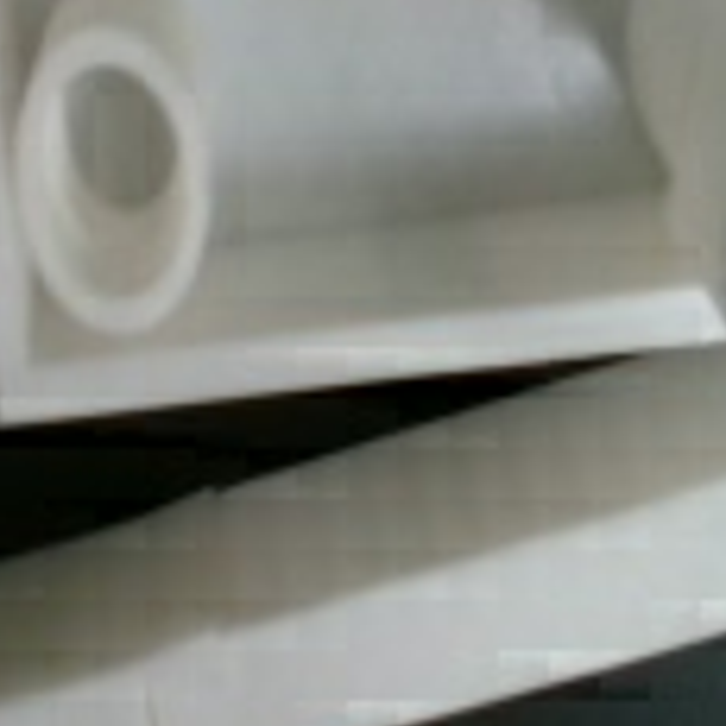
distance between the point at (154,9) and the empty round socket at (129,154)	0.022 m
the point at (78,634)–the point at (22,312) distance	0.049 m
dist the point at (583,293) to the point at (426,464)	0.041 m
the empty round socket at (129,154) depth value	0.190 m
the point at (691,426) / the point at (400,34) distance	0.074 m
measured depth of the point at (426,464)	0.216 m
